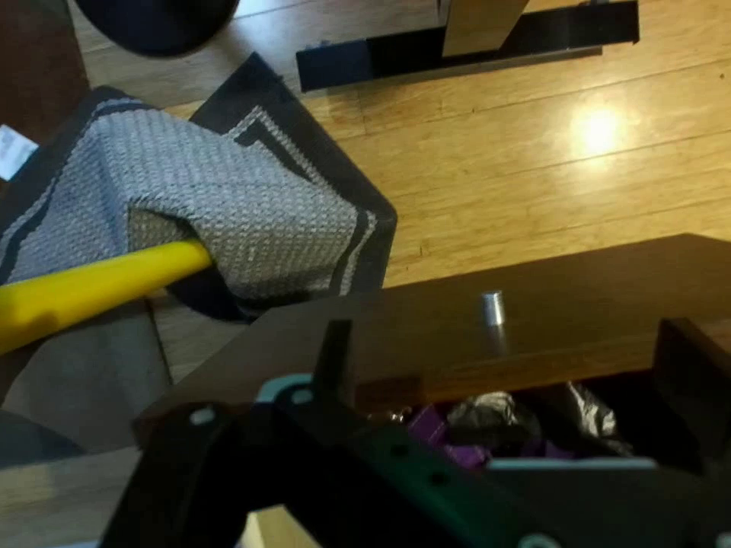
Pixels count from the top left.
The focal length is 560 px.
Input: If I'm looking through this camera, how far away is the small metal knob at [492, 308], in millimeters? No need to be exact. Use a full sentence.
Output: The camera sees the small metal knob at [492, 308] at a depth of 309 millimeters.
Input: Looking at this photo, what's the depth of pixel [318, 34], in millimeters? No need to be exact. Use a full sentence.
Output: Pixel [318, 34] appears at a camera distance of 1177 millimeters.
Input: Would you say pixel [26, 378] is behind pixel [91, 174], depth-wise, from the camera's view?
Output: Yep.
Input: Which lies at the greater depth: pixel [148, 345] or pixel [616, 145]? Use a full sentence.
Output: Between pixel [616, 145] and pixel [148, 345], the one that lies farther from the camera is pixel [148, 345].
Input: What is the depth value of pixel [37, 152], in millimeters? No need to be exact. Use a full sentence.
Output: The range from the camera to pixel [37, 152] is 1265 millimeters.
